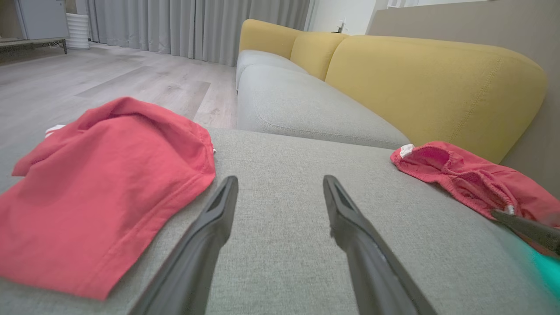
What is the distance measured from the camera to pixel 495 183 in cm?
29.1

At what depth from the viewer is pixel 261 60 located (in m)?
1.706

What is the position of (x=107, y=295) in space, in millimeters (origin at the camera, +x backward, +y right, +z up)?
(-132, -112, -84)

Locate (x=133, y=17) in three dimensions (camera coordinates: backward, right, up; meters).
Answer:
(-2.820, -2.023, 2.059)

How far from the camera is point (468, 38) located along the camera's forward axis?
0.912 meters

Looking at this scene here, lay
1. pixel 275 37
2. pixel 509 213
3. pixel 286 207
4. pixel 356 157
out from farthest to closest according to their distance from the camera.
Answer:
pixel 275 37
pixel 356 157
pixel 509 213
pixel 286 207

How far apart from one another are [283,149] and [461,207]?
278 millimetres

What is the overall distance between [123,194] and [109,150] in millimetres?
43

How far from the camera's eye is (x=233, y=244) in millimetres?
181

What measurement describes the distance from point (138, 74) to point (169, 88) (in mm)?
468

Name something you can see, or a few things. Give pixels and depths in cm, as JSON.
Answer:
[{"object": "yellow backrest", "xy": [428, 82], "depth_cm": 74.1}]

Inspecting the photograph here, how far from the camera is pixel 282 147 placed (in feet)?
1.192

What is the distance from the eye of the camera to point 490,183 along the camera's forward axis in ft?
0.958

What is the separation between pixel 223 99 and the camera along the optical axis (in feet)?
5.926

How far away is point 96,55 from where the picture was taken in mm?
2223

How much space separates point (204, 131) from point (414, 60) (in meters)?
0.905

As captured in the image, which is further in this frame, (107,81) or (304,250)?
(107,81)

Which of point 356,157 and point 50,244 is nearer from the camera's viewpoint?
point 50,244
